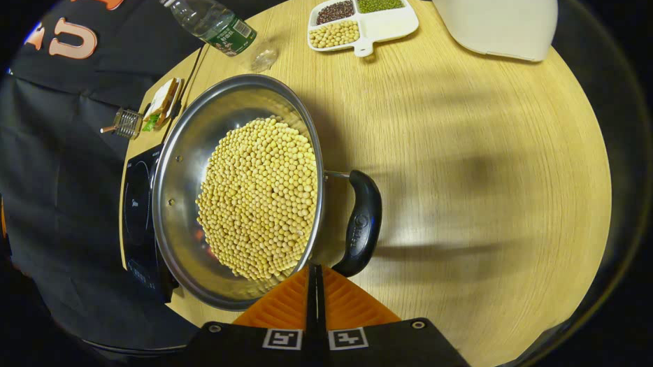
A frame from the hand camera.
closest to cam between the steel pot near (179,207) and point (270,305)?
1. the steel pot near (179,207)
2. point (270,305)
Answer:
2
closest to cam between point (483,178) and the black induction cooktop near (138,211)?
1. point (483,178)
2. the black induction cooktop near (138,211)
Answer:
1
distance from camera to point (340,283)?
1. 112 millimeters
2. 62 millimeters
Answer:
1
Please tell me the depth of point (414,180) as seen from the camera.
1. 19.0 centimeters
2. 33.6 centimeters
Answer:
1
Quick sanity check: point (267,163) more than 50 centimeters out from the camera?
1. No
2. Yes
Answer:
1
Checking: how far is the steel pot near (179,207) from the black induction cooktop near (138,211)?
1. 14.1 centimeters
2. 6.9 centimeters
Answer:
1
